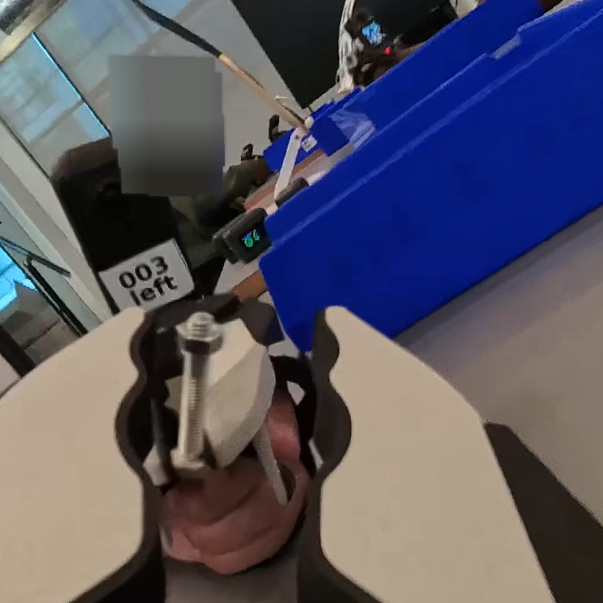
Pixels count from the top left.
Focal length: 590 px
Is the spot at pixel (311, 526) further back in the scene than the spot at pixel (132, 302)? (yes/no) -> no
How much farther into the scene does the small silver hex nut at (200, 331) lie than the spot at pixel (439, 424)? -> 4.7 centimeters
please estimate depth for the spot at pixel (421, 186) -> 38.9 centimeters
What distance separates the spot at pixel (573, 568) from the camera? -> 7.2 centimeters
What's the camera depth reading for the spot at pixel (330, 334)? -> 11.6 centimeters
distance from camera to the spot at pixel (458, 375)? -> 33.2 centimeters
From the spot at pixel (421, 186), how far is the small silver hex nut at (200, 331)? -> 27.7 centimeters
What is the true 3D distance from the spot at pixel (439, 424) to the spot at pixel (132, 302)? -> 21.4 centimeters
